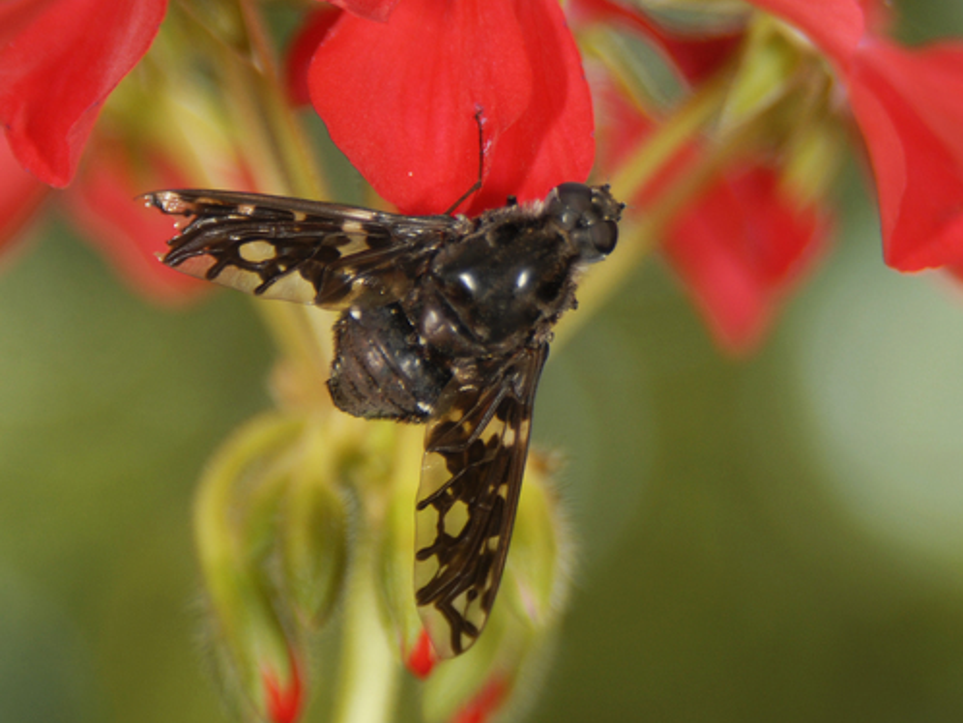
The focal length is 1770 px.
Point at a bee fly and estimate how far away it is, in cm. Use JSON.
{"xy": [420, 345], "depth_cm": 6.3}
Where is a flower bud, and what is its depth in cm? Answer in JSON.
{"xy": [252, 567], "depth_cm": 6.0}
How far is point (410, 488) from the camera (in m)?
0.060
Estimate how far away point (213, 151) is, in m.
0.073
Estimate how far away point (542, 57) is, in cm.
5.7
